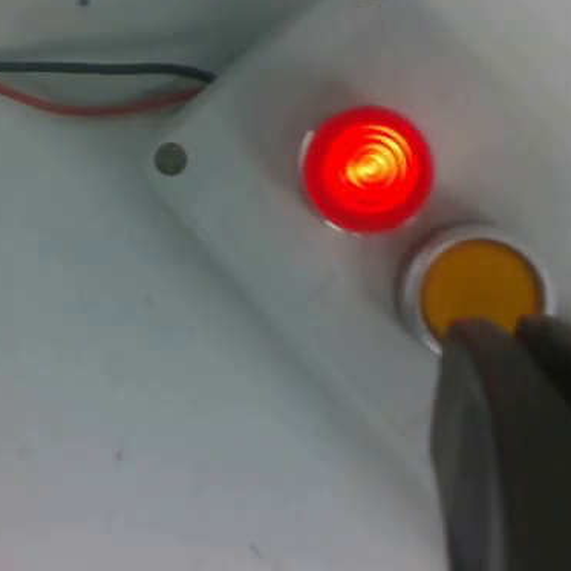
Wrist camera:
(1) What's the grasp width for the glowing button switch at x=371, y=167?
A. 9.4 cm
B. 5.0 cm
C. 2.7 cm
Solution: C
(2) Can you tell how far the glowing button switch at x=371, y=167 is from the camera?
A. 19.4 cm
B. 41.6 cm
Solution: A
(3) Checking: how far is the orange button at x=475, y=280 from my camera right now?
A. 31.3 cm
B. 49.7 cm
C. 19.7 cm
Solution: C
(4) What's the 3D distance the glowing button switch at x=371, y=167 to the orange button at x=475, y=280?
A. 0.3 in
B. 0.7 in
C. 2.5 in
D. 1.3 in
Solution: D
